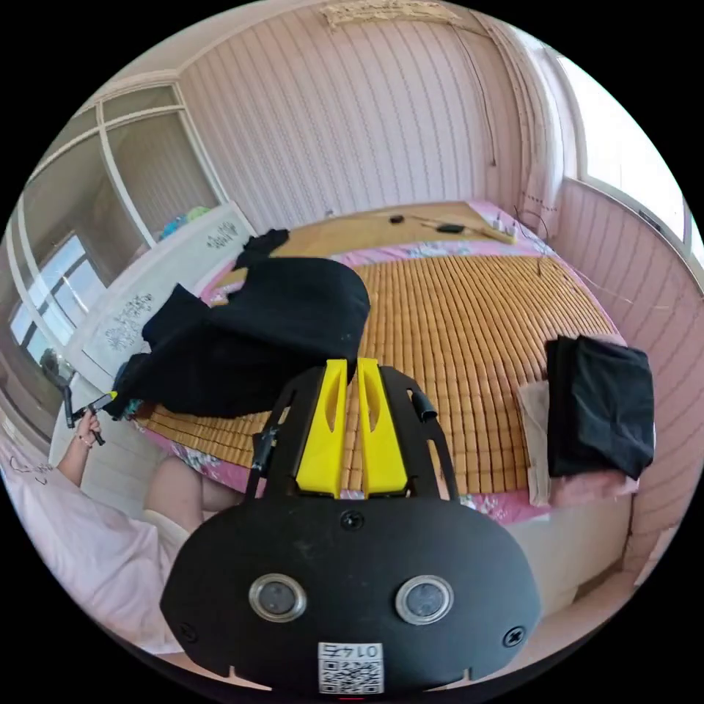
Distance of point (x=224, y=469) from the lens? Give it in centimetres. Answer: 48.6 centimetres
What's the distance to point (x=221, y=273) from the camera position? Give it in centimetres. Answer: 150.1 centimetres
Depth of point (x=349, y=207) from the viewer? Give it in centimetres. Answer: 162.5 centimetres
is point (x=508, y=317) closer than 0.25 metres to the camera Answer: No
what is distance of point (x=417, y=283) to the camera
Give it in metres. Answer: 0.743 metres
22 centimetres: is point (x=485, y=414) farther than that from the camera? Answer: Yes
